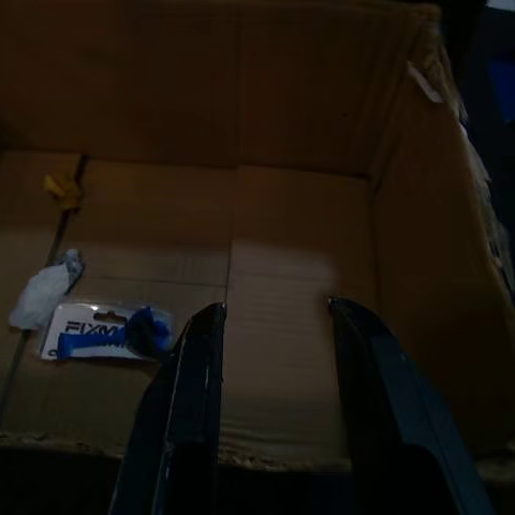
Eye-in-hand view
Q1. If you convert top-origin pixel y to y-up coordinates using y' = height - y, which has the larger y', the crumpled white scrap at (43, 292) or the small yellow scrap at (63, 189)?
A1. the small yellow scrap

Q2. If a gradient fades the image to black at its top edge, which of the small yellow scrap at (63, 189) or the crumpled white scrap at (43, 292) would be dimmed more?
A2. the small yellow scrap

